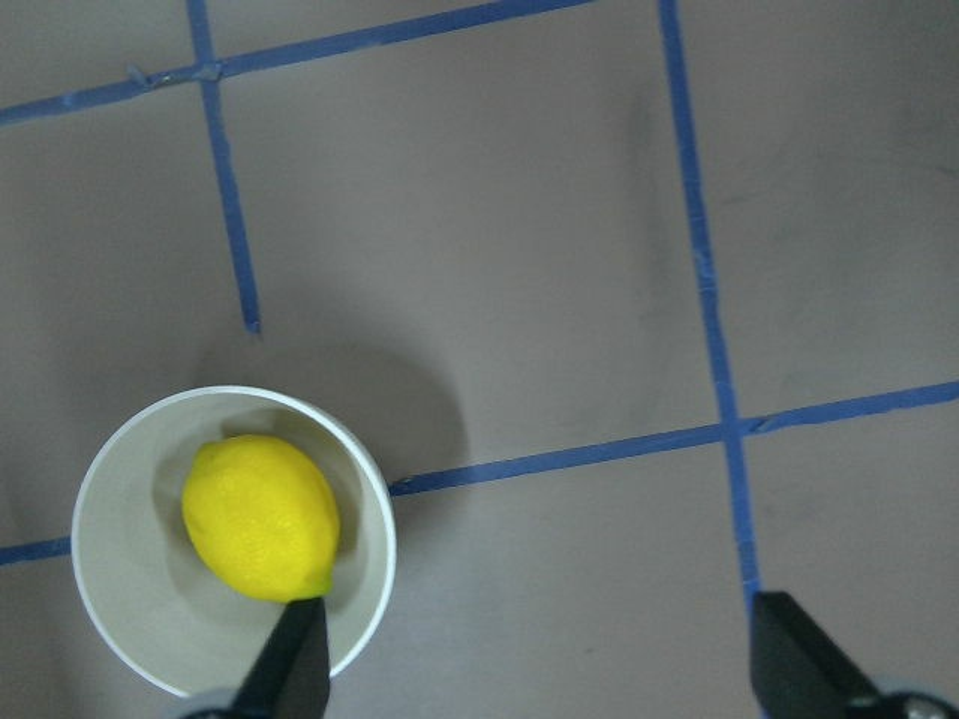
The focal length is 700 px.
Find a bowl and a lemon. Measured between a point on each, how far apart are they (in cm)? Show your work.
Bowl: pixel (191, 635), depth ≈ 35.3 cm
Lemon: pixel (261, 520), depth ≈ 33.6 cm
Offset in the image plane ≈ 7.5 cm
Depth offset = 35.3 − 33.6 = 1.7 cm
Distance = √(offset in the image plane² + depth offset²) = √(7.5² + 1.7²) = 7.7 cm
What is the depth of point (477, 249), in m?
0.37
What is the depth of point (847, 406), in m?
0.37
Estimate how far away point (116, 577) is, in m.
0.34
